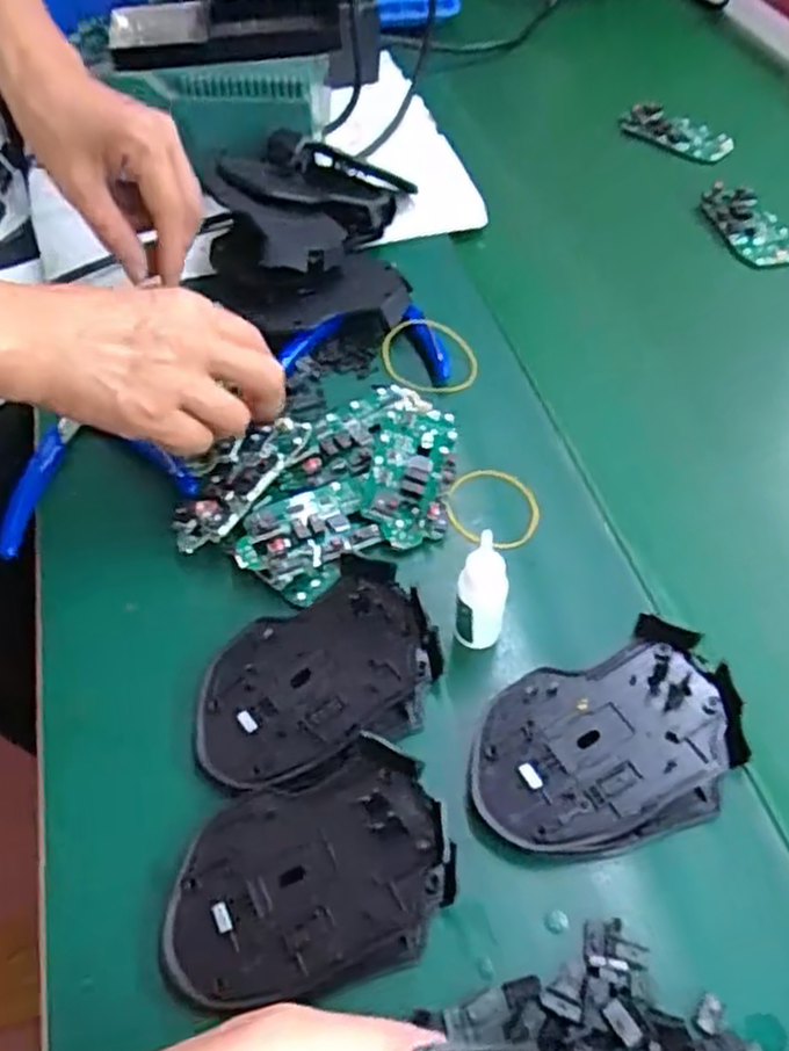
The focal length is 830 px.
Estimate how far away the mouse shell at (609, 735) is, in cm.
35.2
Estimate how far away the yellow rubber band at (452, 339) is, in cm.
52.1
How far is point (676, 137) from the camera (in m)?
0.701
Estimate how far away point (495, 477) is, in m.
0.448
